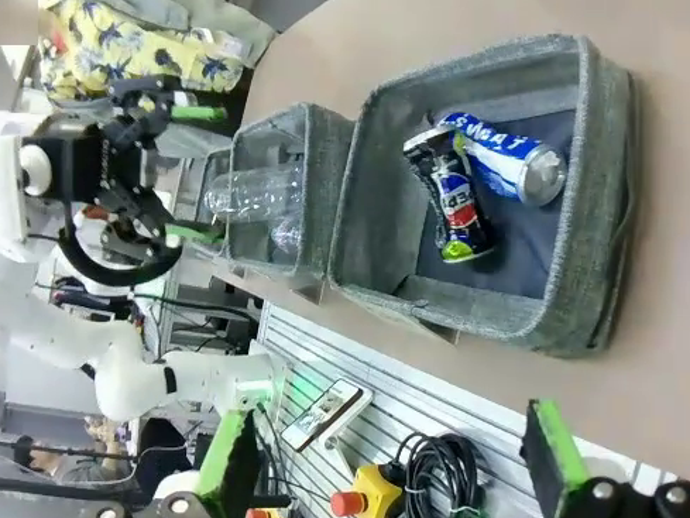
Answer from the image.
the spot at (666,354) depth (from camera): 29 centimetres
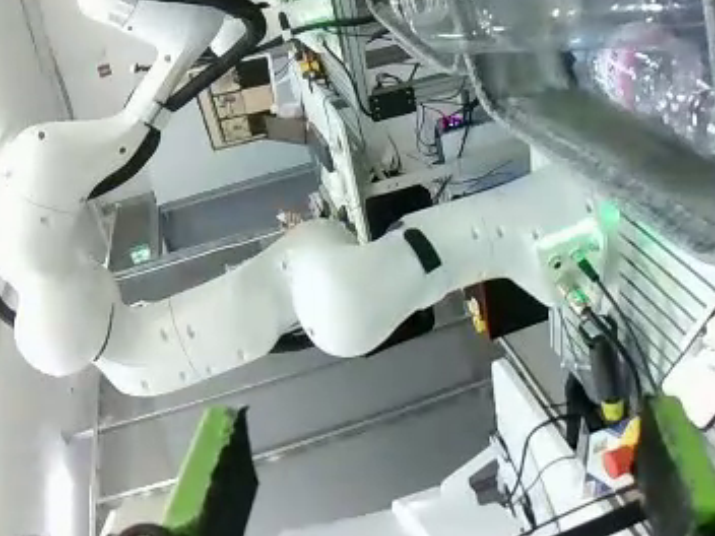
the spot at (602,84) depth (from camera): 46 centimetres
